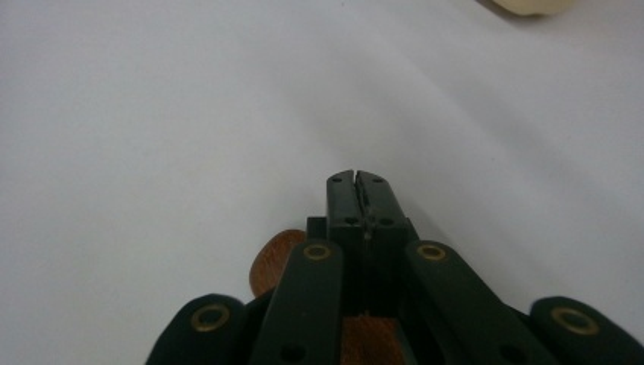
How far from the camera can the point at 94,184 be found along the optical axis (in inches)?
5.49

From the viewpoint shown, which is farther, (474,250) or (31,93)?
(31,93)

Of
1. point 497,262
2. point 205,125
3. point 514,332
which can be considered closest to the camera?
point 514,332

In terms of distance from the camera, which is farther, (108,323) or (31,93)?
(31,93)

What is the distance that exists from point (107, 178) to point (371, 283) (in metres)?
0.124

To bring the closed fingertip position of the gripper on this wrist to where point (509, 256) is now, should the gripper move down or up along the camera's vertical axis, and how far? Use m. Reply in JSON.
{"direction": "down", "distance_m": 0.020}

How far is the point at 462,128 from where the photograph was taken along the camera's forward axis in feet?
0.443

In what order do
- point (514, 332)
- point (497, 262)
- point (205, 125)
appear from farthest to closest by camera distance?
1. point (205, 125)
2. point (497, 262)
3. point (514, 332)

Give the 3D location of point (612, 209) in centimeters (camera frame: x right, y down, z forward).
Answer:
(10.8, 1.0, 12.2)

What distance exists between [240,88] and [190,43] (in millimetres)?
37

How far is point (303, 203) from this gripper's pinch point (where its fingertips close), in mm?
25

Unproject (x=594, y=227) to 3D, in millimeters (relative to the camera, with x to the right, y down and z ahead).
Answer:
(100, 17, 120)

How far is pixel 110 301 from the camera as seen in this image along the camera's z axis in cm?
12.5

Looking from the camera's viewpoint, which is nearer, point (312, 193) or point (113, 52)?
point (312, 193)

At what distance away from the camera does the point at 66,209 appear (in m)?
0.137

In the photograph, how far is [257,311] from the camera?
0.060m

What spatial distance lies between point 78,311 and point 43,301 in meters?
0.015

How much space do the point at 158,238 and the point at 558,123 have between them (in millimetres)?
167

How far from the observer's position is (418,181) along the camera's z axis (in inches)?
5.12

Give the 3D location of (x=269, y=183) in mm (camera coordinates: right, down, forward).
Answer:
(-21, 0, 134)

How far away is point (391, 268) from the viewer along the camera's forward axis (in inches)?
2.87

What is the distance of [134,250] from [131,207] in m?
0.018

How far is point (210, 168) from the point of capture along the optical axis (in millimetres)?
138

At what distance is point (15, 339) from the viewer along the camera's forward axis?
0.124 m

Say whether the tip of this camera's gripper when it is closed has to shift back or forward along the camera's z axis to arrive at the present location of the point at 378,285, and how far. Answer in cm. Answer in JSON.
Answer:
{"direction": "back", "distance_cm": 3.9}

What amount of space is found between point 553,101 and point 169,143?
163 mm

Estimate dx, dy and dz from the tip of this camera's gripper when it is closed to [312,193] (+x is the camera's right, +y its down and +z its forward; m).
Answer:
(-0.013, -0.002, 0.019)
